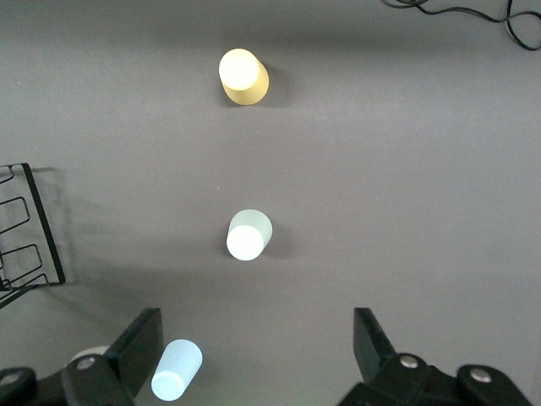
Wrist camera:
### How far does pixel (x=349, y=228) lie from the point of view of this shot?
Options: 58.0 cm | 32.2 cm
58.0 cm

### Next, the distance between pixel (x=312, y=261) and pixel (x=347, y=137).
Options: 41.7 cm | 76.6 cm | 140.7 cm | 22.7 cm
22.7 cm

### Does pixel (x=440, y=281) lie beyond 40 cm of the camera?
Options: No | Yes
Yes

### Give the depth of pixel (x=292, y=72) relative to the camera.
Options: 54.0 cm | 113.7 cm | 25.7 cm
54.0 cm

### Please compute the straight-line distance between pixel (x=440, y=281) and pixel (x=349, y=228).
Options: 19.4 cm | 35.6 cm
19.4 cm

### What is the depth value of pixel (x=517, y=321)?
Options: 21.1 cm | 35.4 cm | 59.6 cm | 12.5 cm
59.6 cm

### Please report the distance between the lens and pixel (x=176, y=74).
Options: 118.9 cm | 54.7 cm
54.7 cm

